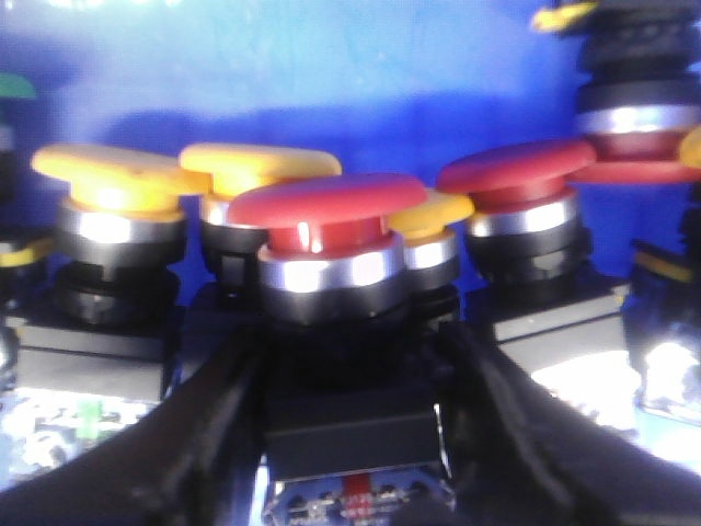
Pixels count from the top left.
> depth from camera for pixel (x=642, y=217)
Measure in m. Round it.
about 0.16 m
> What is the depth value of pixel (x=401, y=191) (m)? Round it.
about 0.10 m
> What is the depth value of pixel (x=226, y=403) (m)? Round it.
about 0.08 m
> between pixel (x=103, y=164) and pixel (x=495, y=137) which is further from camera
pixel (x=495, y=137)
